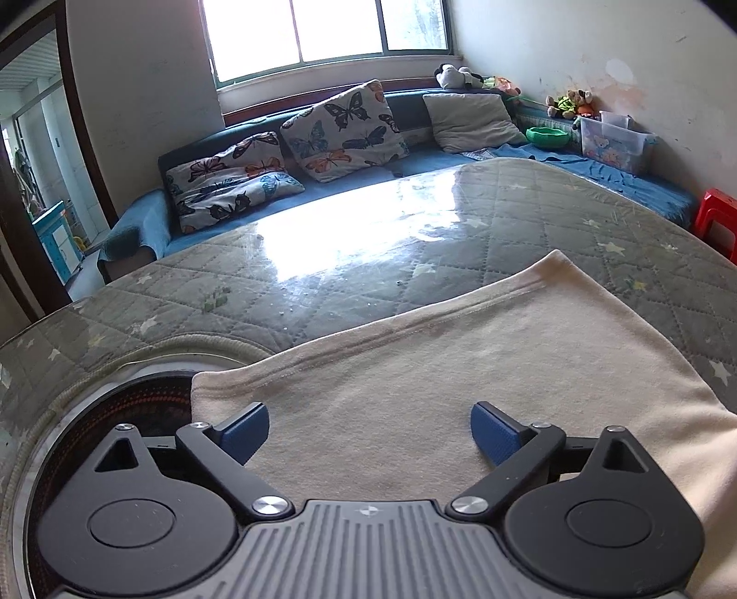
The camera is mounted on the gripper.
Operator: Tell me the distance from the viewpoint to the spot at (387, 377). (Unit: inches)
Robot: The depth is 7.3 in.
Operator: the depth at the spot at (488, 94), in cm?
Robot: Maybe 174.5 cm.
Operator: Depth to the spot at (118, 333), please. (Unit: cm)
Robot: The camera is 26.6 cm from the spot at (118, 333).
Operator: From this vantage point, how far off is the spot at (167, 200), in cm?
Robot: I'd say 137.5 cm.
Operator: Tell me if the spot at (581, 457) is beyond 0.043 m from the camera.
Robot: Yep.
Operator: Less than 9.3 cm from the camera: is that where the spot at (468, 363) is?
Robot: Nope.
